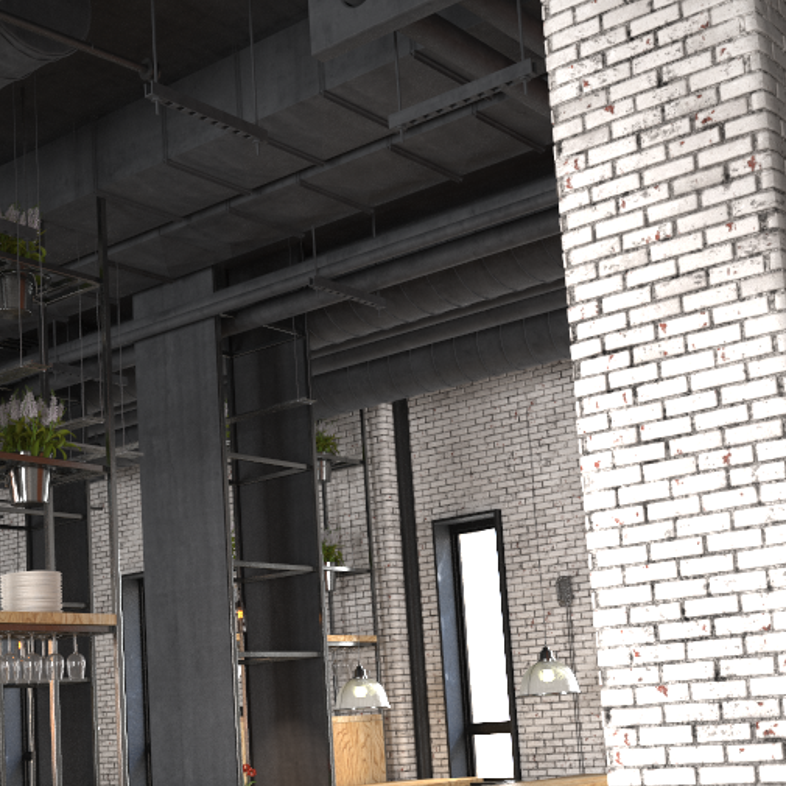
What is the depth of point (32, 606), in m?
7.716
